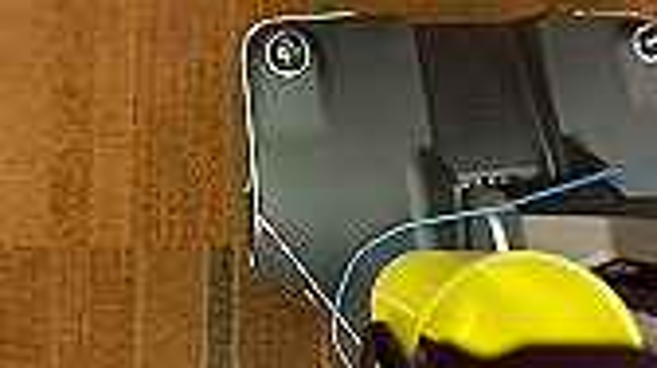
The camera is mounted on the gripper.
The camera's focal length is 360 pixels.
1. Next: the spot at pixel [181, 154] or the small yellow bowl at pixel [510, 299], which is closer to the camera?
small yellow bowl at pixel [510, 299]
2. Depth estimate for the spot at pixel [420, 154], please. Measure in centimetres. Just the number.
42.9
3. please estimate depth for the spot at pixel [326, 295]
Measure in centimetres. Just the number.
39.9
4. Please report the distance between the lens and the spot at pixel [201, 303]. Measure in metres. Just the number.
0.677
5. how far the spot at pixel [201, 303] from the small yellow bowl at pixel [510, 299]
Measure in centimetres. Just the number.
63.2
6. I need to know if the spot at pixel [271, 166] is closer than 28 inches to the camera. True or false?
True
